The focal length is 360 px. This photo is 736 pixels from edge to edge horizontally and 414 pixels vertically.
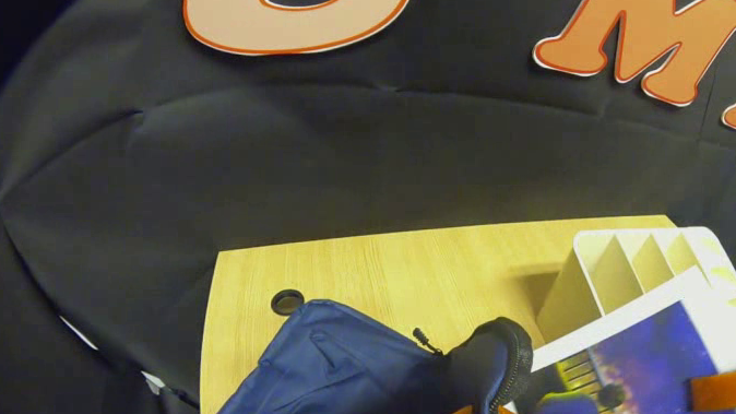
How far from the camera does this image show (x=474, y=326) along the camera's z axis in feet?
1.65

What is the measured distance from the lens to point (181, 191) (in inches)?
21.30

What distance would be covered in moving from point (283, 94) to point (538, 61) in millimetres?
348

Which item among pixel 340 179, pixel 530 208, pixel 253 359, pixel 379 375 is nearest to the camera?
pixel 379 375

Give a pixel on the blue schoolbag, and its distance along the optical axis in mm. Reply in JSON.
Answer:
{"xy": [311, 405], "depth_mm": 333}

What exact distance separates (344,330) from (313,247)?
0.29 metres

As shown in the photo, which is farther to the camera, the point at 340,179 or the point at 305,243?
the point at 305,243

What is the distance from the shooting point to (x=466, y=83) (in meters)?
0.45

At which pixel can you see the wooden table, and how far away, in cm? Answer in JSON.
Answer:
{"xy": [389, 274], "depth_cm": 61.0}

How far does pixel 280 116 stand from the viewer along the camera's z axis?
0.47 metres

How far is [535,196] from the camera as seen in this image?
0.65 meters

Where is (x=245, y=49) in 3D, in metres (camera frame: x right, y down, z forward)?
(-0.170, -0.228, 0.385)

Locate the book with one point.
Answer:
(648, 380)

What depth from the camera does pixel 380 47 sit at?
0.41 meters

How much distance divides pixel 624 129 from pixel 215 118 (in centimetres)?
67.7

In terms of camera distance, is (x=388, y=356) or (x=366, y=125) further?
(x=366, y=125)

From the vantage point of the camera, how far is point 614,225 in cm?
70.2

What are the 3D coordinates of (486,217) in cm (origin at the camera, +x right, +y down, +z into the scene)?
(24.2, 2.2, 68.9)

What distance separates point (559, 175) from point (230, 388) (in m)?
0.71

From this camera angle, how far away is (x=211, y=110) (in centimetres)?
44.6
